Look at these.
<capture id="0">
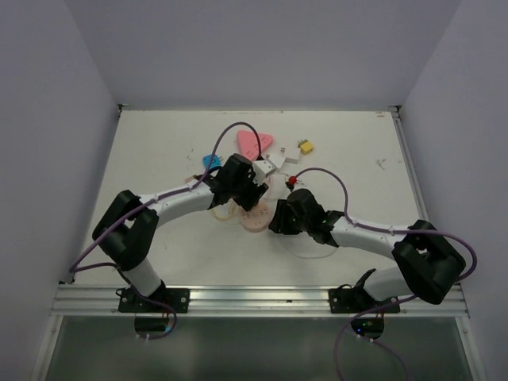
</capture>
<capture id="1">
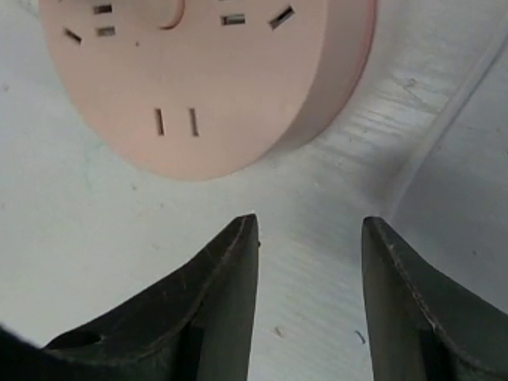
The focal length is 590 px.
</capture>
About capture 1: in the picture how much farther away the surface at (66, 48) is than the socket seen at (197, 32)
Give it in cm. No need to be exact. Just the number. 3
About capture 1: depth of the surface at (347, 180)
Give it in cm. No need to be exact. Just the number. 17
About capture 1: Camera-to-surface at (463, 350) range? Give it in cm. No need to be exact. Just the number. 7
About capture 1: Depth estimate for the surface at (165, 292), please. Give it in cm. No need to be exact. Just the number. 10
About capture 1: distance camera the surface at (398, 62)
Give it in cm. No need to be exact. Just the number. 16
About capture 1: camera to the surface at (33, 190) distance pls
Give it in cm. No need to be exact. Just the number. 26
